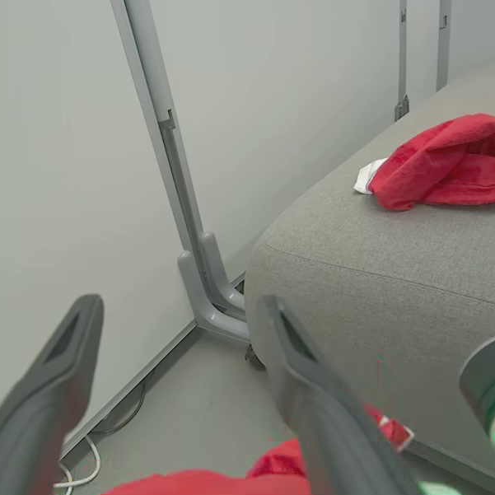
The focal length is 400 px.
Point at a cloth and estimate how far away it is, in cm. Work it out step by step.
Pixel: (479, 161)
Edges: (463, 116), (469, 204)
Size in pixels = √((469 − 463)² + (204 − 116)²) = 88 px
Actual size ≈ 9.7 cm
Depth = focal length × actual size ÷ size in pixels = 400 × 9.7 ÷ 88 = 44.1 cm
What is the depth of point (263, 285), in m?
0.58
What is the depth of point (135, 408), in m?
0.83
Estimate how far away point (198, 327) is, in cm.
99.3
